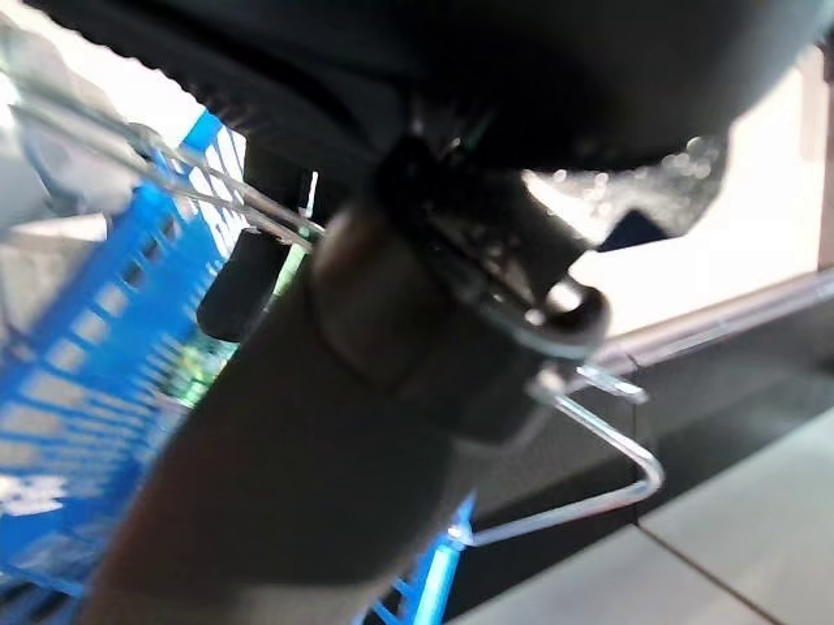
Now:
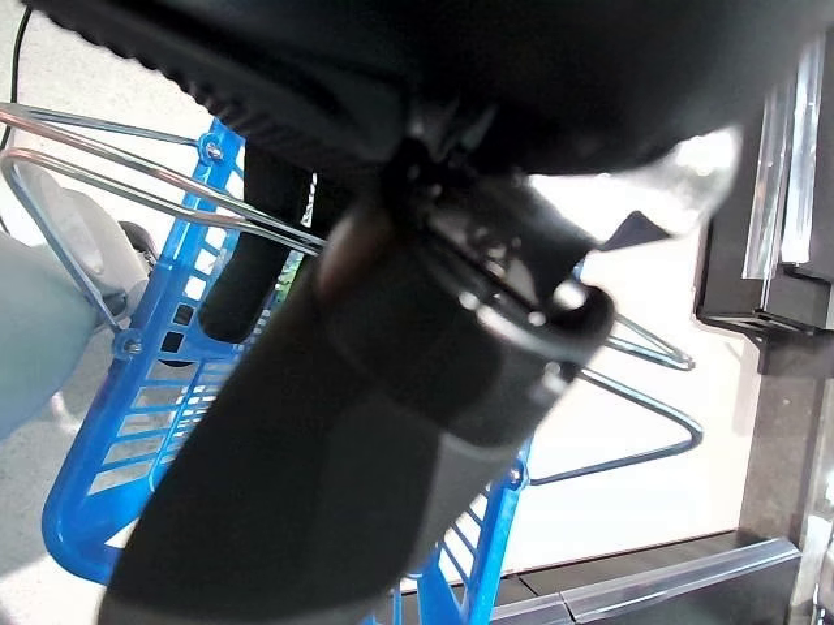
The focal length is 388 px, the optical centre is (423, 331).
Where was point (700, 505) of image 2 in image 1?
[772, 253]
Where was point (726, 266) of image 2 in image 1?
out of view
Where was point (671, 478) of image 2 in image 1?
[734, 226]
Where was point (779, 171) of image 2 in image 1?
out of view
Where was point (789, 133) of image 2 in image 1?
out of view
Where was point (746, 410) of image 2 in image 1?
[817, 133]
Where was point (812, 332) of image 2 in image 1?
out of view
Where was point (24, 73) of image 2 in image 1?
out of view
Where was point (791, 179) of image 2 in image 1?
out of view
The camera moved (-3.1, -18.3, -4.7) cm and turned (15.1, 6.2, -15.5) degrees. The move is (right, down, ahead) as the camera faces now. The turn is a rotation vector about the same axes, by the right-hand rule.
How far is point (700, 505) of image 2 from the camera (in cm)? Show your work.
Match in image 1: (772, 253)
Lens distortion: small
With the camera's turn undone = (772, 253) rotated by (-15.1, -6.2, 15.5) degrees = (701, 441)
Shift in y = 441 - 505 = -64 px
Pixels from centre = 441 - 331 = 110 px
Depth = (focal length * move down - pixels from centre * move ahead) / shift = (388 * (-18.3) - 110 * (-4.7)) / (-64) = (-7100.4 - (-517)) / (-64) = -6583.4 / (-64) = 102.9 cm
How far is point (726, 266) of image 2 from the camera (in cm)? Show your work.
Match in image 1: out of view, so can't triangulate
Depth by eye: about 90.1 cm
